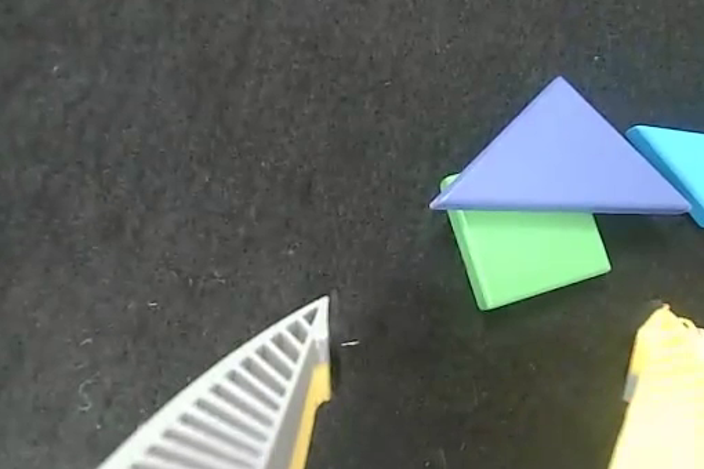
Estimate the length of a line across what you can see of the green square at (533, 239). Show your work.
Actual span: about 3.5 cm
Edges: (464, 262), (594, 220)
Span in the image = sqrt((594 - 464)^2 + (262 - 220)^2) = 137 px
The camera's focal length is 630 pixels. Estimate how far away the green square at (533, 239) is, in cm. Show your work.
Depth = focal length * actual span / span in the image = 630 * 3.5 / 137 = 16.1 cm
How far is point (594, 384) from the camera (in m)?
0.163
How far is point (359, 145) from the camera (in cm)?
16.7
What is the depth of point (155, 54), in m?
0.165
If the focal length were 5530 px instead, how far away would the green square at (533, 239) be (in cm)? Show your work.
Depth = focal length * actual span / span in the image = 5530 * 3.5 / 137 = 141.3 cm
